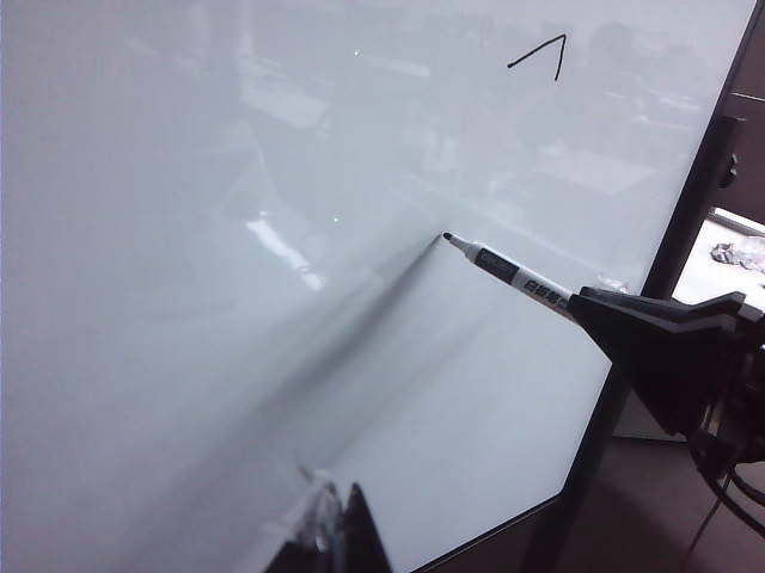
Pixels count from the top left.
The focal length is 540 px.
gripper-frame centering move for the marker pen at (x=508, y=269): 8 cm right, then 7 cm down.
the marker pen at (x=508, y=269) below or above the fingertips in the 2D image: Above.
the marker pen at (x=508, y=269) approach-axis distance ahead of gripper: 24 cm.
